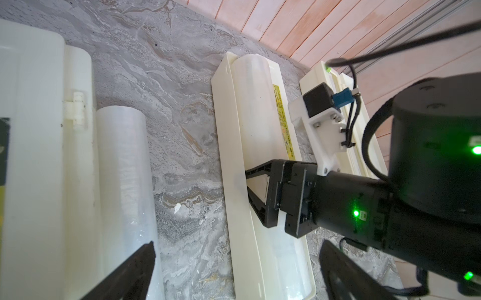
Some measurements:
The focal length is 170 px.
For the fingertips to be even with the plastic wrap roll at pixel [129, 224], the arm must advance 5 cm.
From the hand's current position, the plastic wrap roll at pixel [129, 224] is to the left.
